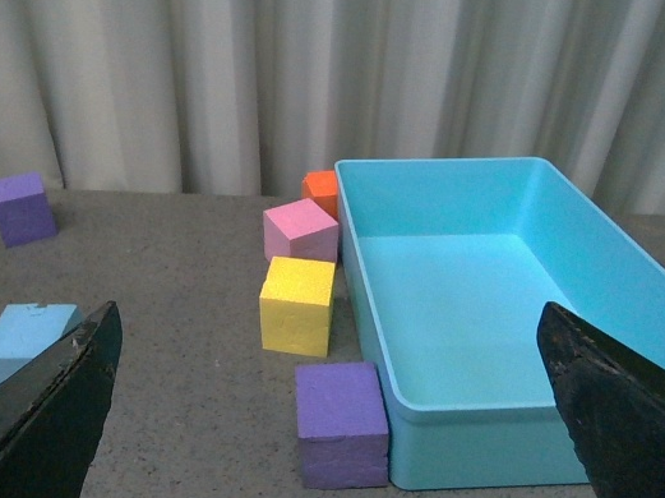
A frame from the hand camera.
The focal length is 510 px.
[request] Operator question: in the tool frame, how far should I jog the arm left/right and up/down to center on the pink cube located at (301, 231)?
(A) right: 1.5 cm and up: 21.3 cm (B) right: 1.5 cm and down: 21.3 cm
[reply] (B)
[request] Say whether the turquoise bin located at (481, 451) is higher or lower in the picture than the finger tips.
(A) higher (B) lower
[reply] (B)
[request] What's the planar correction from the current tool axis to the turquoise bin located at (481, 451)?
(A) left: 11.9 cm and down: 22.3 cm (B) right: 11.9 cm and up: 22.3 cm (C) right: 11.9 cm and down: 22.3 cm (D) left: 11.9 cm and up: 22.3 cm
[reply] (C)
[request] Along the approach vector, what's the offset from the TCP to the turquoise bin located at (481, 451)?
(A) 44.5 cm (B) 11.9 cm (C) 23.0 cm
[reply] (B)
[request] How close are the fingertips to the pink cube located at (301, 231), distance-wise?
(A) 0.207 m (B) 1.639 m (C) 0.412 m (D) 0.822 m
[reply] (C)
